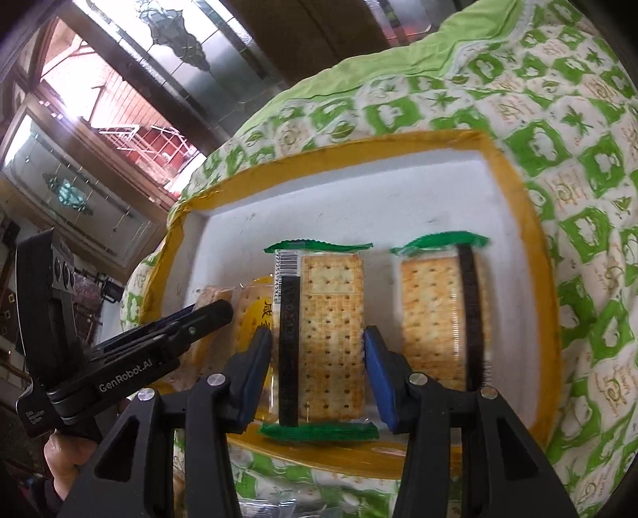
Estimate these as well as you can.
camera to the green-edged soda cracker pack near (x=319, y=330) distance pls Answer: Approximately 0.112 meters.
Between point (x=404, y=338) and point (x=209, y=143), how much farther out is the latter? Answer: Approximately 0.962 meters.
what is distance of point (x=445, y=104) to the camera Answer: Approximately 0.144 meters.
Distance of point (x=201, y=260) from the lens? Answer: Approximately 0.235 meters.
